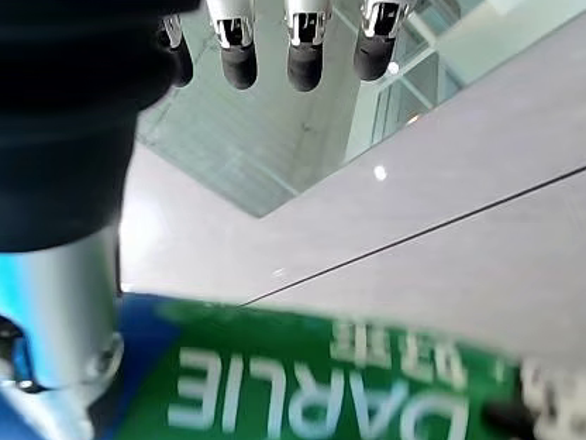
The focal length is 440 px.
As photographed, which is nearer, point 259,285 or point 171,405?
point 171,405

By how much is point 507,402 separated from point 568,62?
0.481m

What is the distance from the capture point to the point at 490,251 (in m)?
0.703

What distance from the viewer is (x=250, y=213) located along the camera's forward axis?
0.841m

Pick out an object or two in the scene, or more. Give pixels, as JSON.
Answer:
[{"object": "tube", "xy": [307, 415]}]

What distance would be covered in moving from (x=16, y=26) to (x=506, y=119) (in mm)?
599

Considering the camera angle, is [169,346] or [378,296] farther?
[378,296]

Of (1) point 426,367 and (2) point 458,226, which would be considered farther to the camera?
(2) point 458,226

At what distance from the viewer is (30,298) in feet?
0.230

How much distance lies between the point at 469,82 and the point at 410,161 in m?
0.141

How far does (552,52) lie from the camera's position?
0.489m

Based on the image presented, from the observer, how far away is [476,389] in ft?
0.431

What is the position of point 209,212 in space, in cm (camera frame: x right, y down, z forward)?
(-17.4, -1.5, 90.7)

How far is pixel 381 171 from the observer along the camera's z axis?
0.677 m

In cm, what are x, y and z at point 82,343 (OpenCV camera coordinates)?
(-4.1, 2.4, 8.3)

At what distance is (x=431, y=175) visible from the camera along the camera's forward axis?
0.655 m

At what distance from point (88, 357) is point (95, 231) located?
0.032 metres

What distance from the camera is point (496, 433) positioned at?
12.4 centimetres
